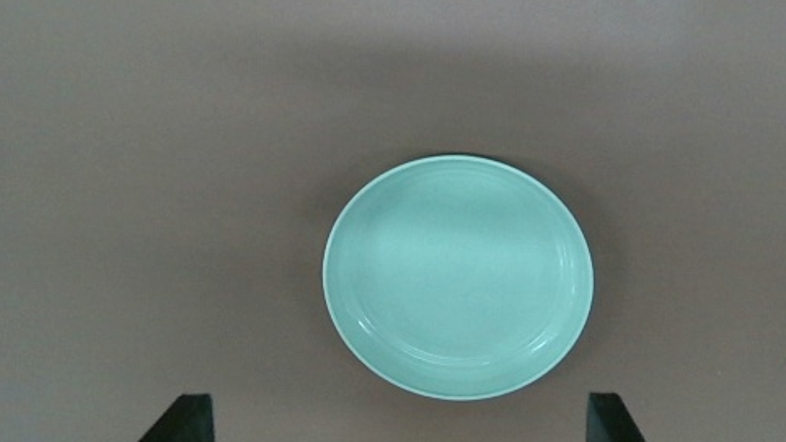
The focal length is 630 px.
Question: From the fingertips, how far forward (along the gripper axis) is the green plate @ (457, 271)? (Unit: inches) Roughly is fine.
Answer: 12 in

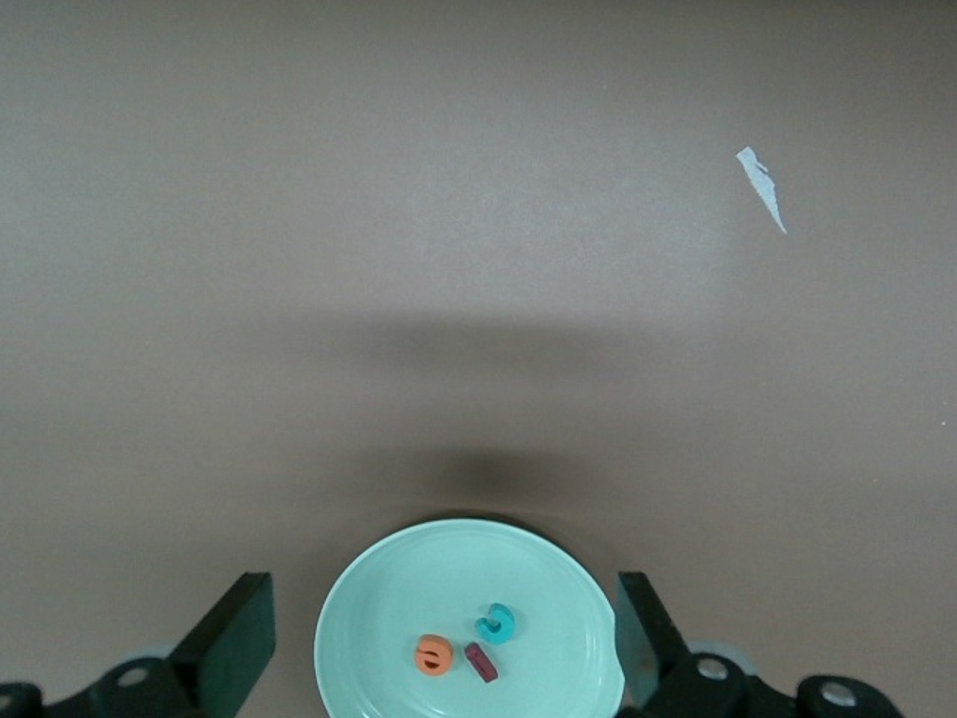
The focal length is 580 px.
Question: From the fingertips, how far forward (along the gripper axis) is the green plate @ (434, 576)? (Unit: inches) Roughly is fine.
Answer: 8 in

